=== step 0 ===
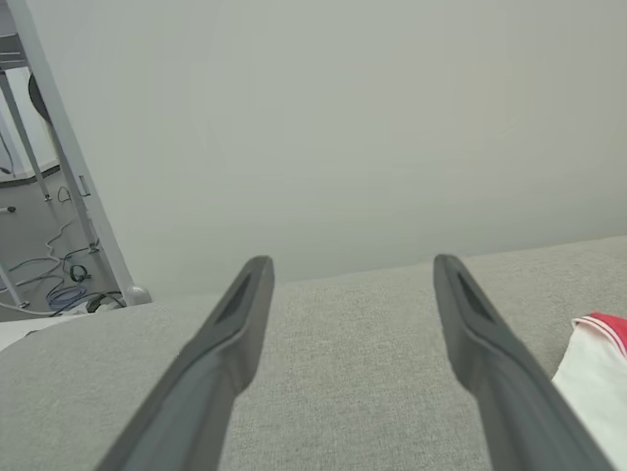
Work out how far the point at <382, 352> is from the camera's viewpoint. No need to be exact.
32 cm

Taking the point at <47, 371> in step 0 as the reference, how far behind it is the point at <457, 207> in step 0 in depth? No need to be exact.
26 cm

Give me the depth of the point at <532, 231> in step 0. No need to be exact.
66 cm

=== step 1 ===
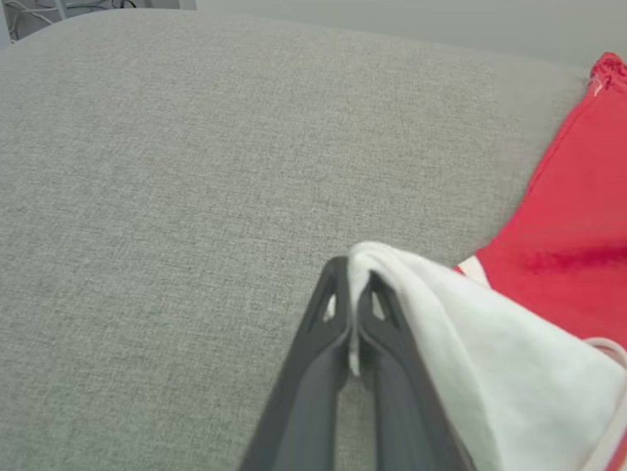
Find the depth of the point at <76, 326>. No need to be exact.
17 cm

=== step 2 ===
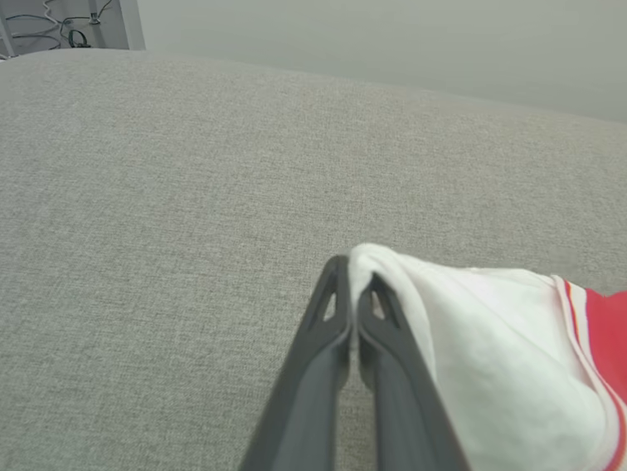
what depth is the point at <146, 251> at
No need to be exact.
22 cm

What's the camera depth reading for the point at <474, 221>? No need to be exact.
25 cm

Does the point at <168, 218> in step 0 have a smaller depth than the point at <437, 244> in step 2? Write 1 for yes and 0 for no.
0

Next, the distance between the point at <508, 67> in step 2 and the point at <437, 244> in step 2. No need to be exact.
50 cm

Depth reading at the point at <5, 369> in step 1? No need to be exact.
16 cm

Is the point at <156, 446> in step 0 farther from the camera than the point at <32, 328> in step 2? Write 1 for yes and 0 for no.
0

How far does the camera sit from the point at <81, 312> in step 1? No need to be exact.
17 cm

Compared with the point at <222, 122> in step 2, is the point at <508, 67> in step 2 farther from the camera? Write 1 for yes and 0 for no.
1

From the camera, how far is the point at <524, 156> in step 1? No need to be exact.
24 cm

